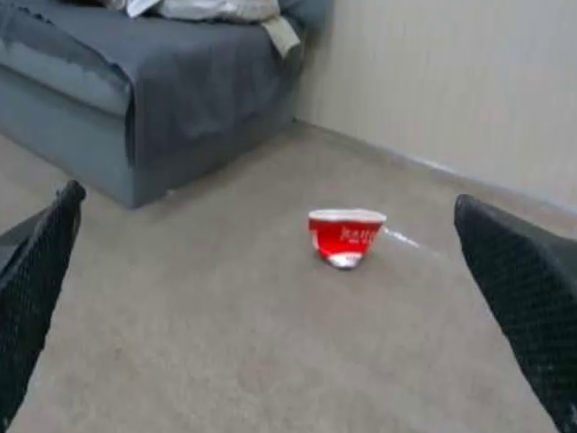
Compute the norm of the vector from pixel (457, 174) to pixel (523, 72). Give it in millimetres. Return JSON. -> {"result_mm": 266}
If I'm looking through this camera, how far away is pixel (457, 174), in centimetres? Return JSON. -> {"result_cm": 137.3}
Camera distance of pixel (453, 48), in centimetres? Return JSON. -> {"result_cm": 129.1}
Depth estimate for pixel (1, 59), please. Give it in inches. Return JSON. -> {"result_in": 42.3}
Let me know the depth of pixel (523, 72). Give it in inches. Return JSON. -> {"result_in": 48.4}
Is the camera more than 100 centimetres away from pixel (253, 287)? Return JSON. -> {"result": false}
